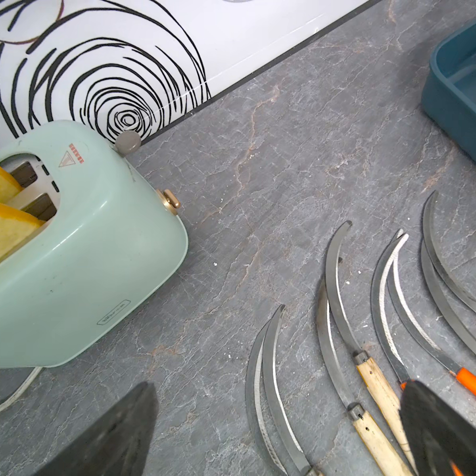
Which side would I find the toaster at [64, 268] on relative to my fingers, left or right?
Left

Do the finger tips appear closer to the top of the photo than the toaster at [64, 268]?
No

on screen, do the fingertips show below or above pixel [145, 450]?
Above

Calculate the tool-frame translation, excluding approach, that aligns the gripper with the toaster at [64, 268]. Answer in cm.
Left by 17.6 centimetres; down by 3.1 centimetres

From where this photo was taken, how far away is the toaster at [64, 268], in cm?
21.9 centimetres

